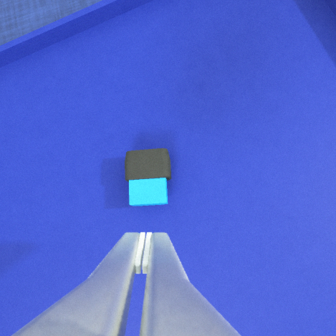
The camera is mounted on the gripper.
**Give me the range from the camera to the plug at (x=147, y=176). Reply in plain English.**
About 0.167 m from the camera.

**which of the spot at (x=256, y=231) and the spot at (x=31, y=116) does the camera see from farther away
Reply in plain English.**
That would be the spot at (x=31, y=116).

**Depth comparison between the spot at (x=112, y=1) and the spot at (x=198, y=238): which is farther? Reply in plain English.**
That would be the spot at (x=112, y=1).

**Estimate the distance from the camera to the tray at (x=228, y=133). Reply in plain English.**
It's 0.182 m away.

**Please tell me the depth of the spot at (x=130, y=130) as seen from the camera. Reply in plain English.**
Roughly 0.190 m from the viewpoint.

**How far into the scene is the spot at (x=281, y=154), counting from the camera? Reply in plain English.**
Its depth is about 0.176 m.

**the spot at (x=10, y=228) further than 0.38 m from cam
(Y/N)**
N

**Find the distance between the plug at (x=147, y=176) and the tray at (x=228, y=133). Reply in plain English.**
I get 0.061 m.

